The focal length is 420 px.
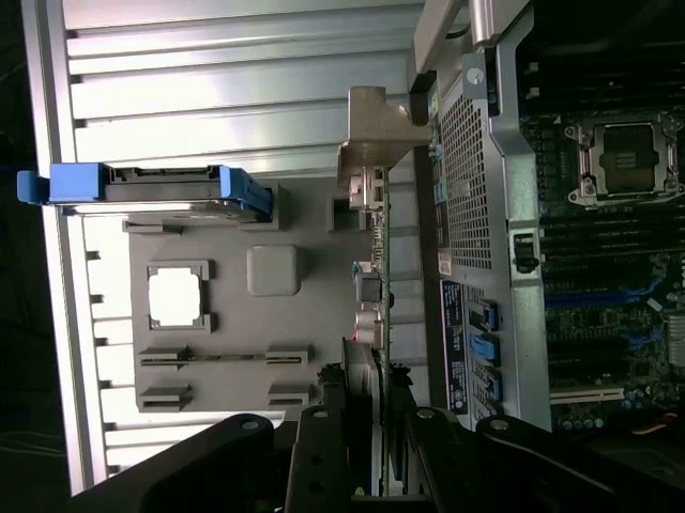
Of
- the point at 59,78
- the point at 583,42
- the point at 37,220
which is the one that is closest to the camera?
the point at 583,42

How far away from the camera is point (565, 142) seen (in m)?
0.355

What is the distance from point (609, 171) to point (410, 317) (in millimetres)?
211

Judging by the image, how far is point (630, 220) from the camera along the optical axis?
0.358 meters

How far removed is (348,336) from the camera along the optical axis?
14.85 inches

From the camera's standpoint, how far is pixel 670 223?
1.174 feet

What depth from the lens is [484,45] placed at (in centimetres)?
22.1

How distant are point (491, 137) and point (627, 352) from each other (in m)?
0.264

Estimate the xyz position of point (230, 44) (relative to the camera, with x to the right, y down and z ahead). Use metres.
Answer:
(-0.099, -0.195, 0.375)

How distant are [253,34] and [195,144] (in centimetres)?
11.1

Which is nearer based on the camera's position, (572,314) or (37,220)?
(572,314)

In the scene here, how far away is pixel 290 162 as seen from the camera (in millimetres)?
379

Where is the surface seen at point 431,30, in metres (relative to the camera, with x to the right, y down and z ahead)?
(0.058, -0.149, 0.269)

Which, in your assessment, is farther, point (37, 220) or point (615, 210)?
point (37, 220)

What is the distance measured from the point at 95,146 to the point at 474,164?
0.332 m

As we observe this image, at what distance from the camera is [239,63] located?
0.376 metres

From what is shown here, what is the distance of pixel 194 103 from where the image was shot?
1.239ft

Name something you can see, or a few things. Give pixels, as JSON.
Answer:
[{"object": "gpu", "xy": [378, 310]}]
